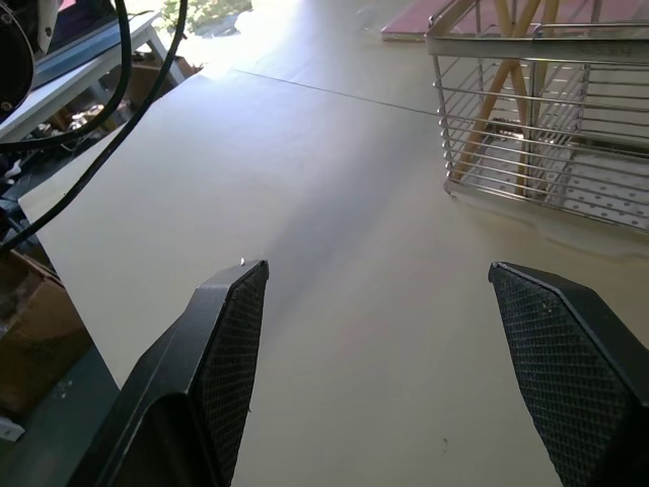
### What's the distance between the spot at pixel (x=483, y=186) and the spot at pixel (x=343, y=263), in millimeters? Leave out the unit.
132

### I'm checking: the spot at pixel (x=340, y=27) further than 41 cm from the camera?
yes

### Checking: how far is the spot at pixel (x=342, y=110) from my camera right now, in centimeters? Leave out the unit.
49.5

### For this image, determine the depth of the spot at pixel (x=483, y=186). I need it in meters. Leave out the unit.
0.330

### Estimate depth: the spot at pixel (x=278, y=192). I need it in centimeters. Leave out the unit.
42.9

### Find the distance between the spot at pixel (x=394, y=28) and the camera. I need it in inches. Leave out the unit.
22.5

